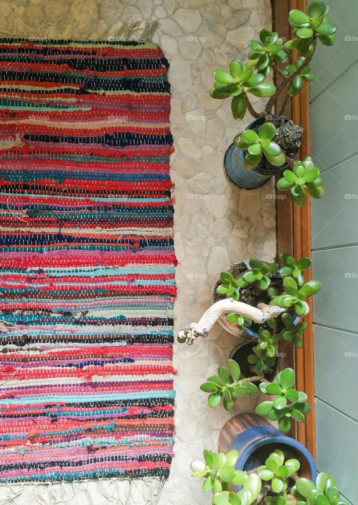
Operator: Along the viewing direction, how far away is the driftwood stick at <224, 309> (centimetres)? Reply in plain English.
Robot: The driftwood stick at <224, 309> appears at a camera distance of 67 centimetres.
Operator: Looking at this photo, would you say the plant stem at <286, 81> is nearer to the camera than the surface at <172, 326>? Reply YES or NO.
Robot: YES
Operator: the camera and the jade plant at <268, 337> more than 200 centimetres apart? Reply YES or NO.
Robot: NO
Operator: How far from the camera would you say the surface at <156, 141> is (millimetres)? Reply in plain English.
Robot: Along the camera's viewing axis, the surface at <156, 141> is 884 millimetres out.
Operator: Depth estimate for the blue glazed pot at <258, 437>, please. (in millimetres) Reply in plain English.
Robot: The depth of the blue glazed pot at <258, 437> is 746 millimetres.
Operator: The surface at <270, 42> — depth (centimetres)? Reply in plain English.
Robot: The distance between the lens and the surface at <270, 42> is 67 centimetres.
